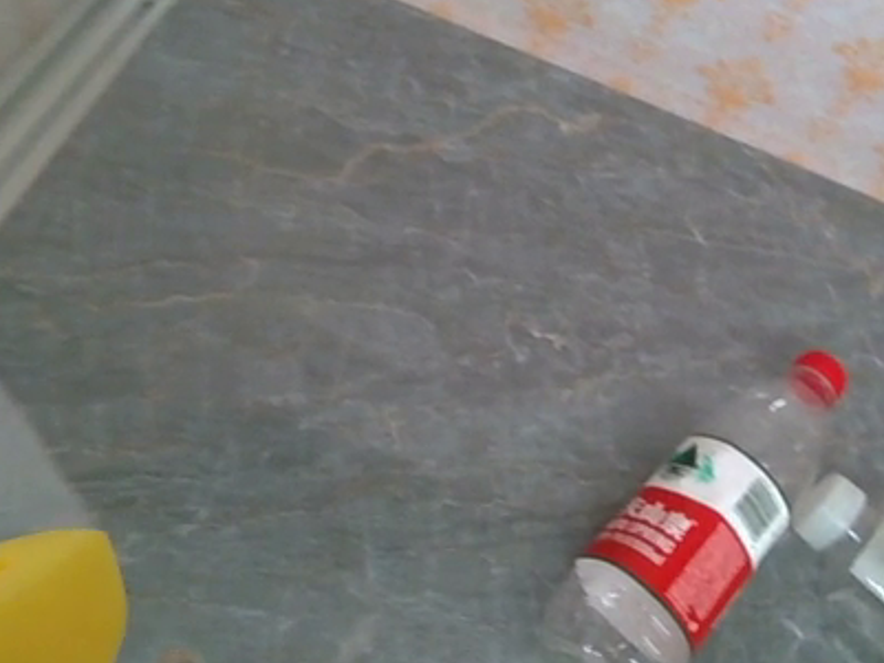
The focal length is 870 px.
To place the bottle at (640,602) at the white cap at (836,501), the robot would have to move it horizontally to the right in the image.
Looking at the image, the white cap at (836,501) is positioned relative to the bottle at (640,602) in this vertical direction: up.
